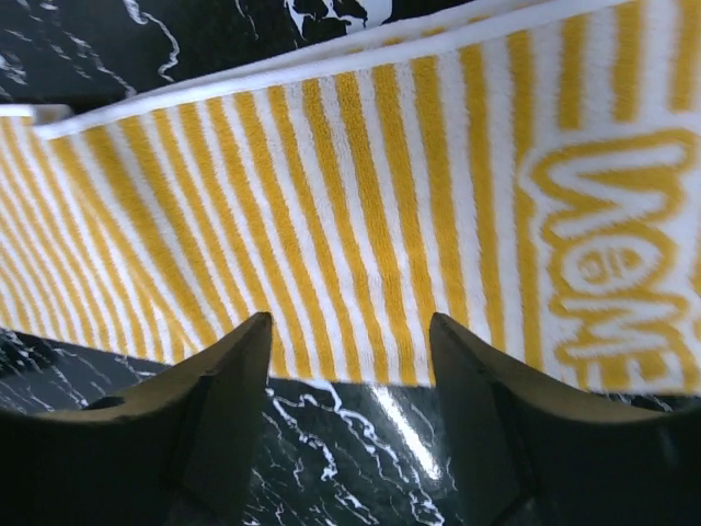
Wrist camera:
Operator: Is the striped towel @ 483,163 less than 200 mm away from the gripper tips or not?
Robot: Yes
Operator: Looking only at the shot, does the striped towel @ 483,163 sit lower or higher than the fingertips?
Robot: Higher
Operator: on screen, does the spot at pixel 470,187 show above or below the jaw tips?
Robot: Above
